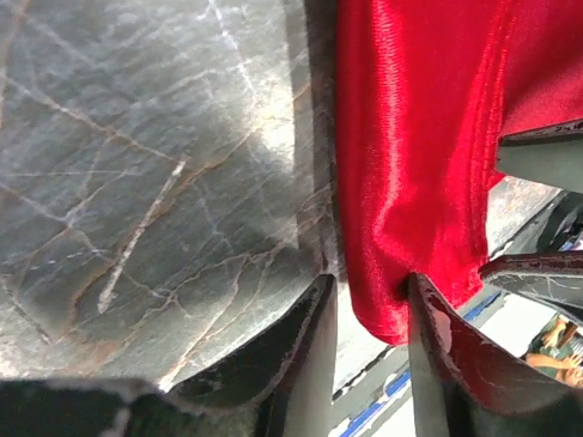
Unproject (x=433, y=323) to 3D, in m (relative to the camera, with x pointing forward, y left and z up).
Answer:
(0.099, -0.028, -0.021)

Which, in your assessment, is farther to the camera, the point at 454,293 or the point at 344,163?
the point at 454,293

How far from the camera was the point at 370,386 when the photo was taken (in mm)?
272

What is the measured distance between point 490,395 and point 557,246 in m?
0.344

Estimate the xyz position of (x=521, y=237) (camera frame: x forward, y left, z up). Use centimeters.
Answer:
(30.8, -14.4, -1.2)

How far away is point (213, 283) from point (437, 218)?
0.065 m

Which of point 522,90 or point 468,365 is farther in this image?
point 522,90

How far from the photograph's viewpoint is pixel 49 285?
9.0 cm

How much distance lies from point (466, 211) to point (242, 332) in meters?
0.075

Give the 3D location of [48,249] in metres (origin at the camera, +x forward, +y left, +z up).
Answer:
(0.086, 0.036, -0.005)

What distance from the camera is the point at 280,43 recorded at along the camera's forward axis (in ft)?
0.292

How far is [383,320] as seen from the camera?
15.2 cm

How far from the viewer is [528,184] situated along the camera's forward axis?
0.803ft

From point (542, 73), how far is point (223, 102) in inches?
4.70

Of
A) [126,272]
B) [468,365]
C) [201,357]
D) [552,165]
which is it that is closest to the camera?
[468,365]

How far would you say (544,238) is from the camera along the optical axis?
34.1cm

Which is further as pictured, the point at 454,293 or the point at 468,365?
the point at 454,293

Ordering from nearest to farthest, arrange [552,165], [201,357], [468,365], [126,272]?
1. [468,365]
2. [126,272]
3. [201,357]
4. [552,165]

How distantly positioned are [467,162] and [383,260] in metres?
0.037

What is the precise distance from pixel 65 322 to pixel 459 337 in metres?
0.070

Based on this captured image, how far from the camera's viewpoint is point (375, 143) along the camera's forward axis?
0.357ft

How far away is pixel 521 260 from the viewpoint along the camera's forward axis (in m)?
0.144

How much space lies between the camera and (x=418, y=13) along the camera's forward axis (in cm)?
9.5
